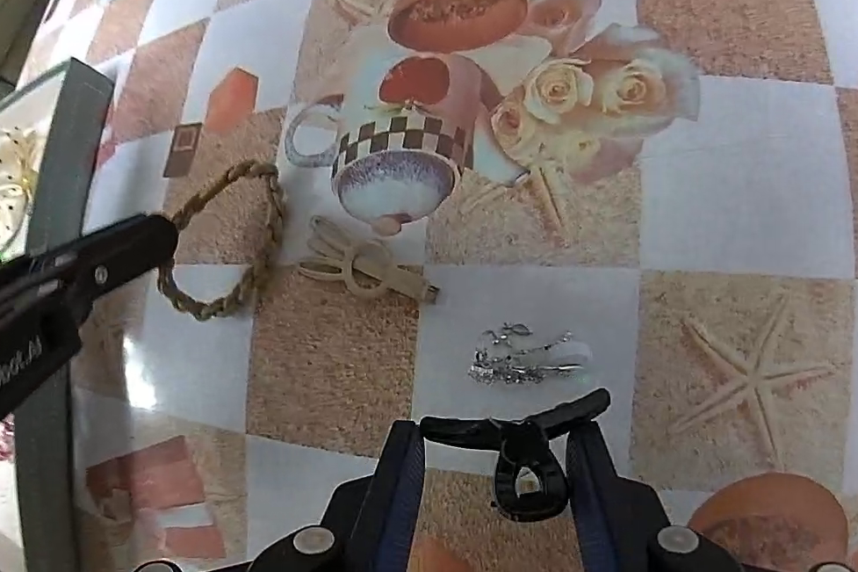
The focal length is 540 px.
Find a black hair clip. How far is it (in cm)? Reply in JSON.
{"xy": [529, 479], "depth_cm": 11.6}
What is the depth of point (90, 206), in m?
0.225
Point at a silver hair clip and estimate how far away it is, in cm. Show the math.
Position in the image: (504, 360)
Opposite edges: (474, 354), (591, 354)
Span in pixels = 591 - 474 = 117 px
True span ~ 3.4 cm
Depth = focal length * true span / span in pixels = 540 * 3.4 / 117 = 15.7 cm
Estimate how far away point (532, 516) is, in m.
0.113
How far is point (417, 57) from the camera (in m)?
0.178
